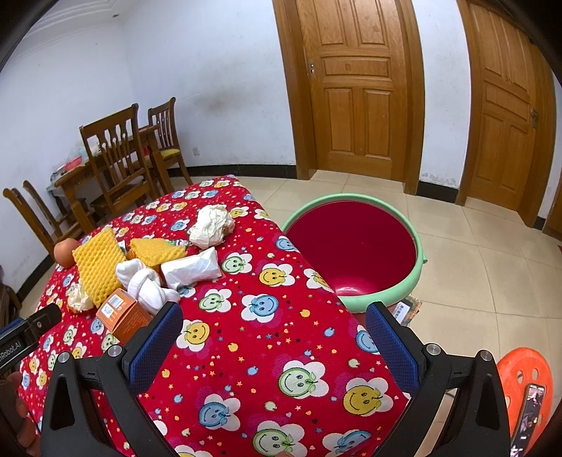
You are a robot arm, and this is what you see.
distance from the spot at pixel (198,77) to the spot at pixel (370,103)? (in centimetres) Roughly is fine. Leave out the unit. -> 151
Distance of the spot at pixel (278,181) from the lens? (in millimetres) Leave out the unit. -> 1803
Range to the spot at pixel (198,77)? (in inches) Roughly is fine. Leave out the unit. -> 58
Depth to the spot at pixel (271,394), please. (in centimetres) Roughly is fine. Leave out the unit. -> 14
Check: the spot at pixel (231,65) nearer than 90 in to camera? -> yes
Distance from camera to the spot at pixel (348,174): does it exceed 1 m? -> yes
